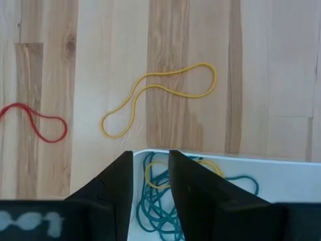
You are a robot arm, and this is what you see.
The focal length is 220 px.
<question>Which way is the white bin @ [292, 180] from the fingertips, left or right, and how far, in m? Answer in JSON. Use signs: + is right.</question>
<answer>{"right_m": 0.158}</answer>
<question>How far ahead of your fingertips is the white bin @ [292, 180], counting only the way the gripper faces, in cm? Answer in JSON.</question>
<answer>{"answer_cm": 9.7}</answer>
